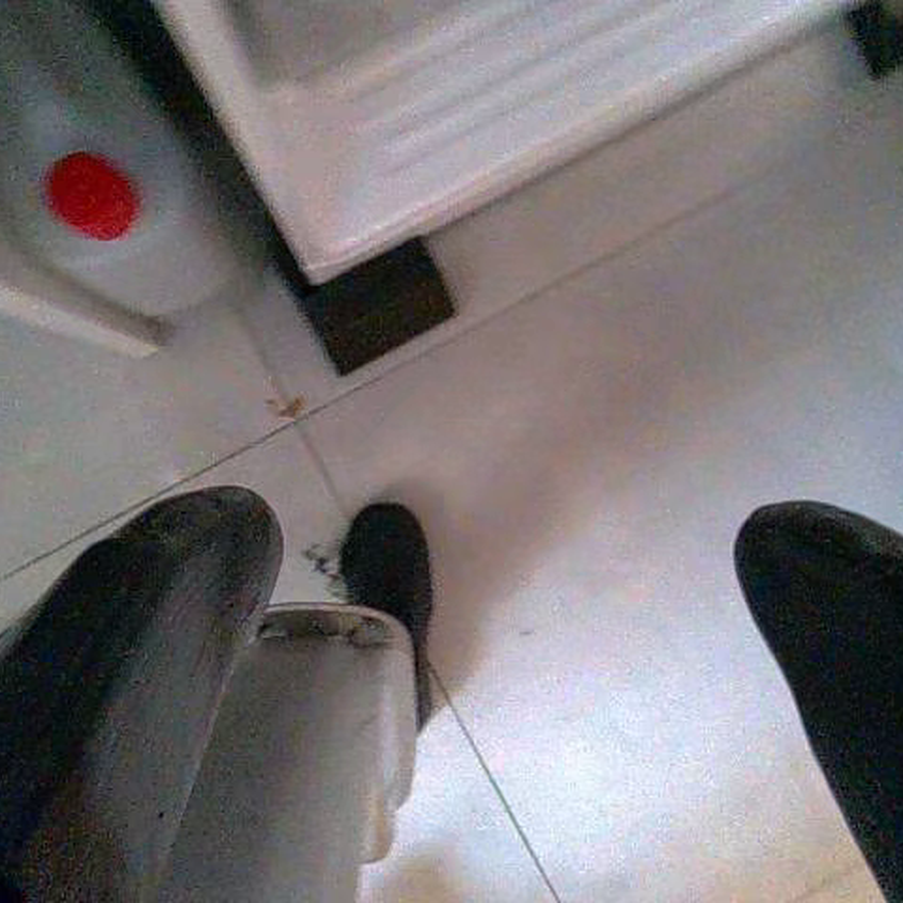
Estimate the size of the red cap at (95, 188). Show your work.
Real size ≈ 3.9 cm
Edge pixels: (74, 231), (108, 162)
Size in pixels = √((108 - 74)² + (231 - 162)²) = 77 px
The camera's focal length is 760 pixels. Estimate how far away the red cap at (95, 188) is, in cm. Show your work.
Distance from the camera = focal length · real size / size in pixels = 760 · 3.9 / 77 = 38.5 cm
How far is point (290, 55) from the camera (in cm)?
45.3
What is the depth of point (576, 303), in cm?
63.7
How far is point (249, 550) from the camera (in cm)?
9.7
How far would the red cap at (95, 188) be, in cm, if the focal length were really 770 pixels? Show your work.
Distance from the camera = focal length · real size / size in pixels = 770 · 3.9 / 77 = 39.0 cm
